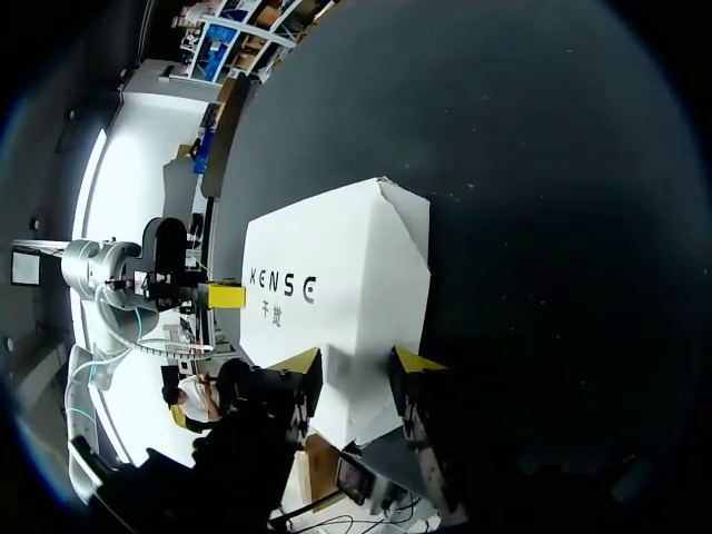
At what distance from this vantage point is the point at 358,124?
0.567 feet

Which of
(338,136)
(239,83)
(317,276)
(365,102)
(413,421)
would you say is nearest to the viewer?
(413,421)

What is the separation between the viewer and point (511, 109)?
85mm

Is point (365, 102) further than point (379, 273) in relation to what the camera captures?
Yes

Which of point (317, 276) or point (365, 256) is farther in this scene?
point (317, 276)

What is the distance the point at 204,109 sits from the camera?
228.2cm

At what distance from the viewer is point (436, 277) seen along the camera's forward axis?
12.0 centimetres

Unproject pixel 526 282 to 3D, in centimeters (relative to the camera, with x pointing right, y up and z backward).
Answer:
(7.5, -0.6, -8.5)

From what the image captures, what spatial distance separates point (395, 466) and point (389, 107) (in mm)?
269

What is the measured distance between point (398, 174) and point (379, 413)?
0.145 m

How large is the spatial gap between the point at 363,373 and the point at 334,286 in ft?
0.148

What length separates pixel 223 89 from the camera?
1.470 meters

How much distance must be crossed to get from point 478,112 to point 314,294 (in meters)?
0.142

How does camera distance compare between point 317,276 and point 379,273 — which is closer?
point 379,273

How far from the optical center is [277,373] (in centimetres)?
7.8

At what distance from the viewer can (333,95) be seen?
0.207m

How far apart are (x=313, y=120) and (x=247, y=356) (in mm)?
364

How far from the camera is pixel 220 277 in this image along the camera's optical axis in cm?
51.7

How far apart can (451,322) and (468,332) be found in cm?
1.1

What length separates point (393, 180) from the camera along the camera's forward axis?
0.145 meters

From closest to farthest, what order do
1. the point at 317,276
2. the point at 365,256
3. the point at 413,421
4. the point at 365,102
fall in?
1. the point at 413,421
2. the point at 365,256
3. the point at 317,276
4. the point at 365,102

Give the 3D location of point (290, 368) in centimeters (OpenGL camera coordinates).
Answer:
(-2.7, -4.0, -8.5)

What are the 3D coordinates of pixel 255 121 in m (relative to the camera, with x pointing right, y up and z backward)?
(-0.251, 0.353, -0.448)
